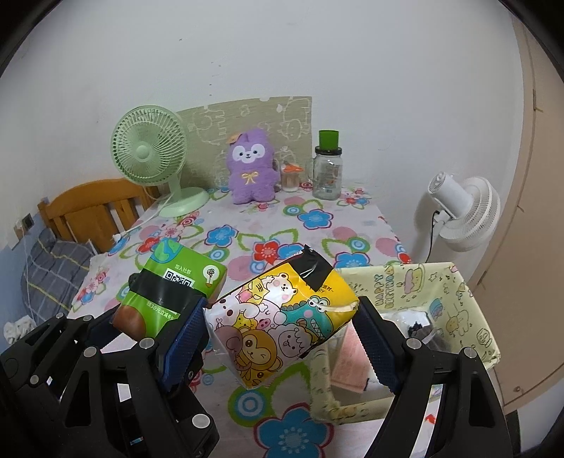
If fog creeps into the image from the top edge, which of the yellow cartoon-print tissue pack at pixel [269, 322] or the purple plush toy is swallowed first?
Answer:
the purple plush toy
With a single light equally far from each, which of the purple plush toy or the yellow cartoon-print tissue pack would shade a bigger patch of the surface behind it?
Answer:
the purple plush toy
